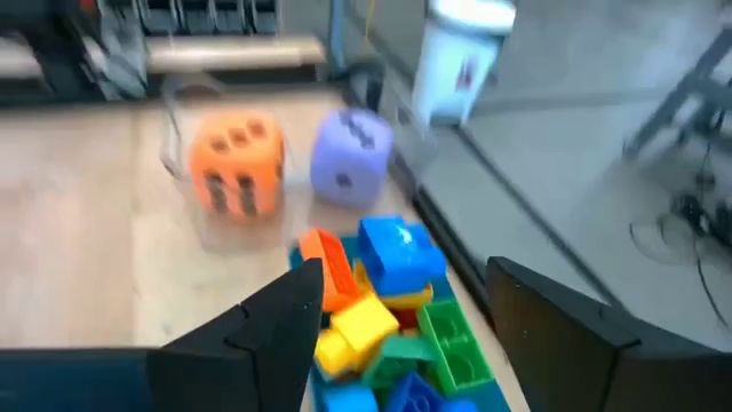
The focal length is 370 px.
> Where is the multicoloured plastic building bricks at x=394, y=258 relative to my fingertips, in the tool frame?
right: 9 millimetres, down: 75 millimetres, forward: 151 millimetres
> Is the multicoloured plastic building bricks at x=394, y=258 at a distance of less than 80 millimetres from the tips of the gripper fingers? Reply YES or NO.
NO
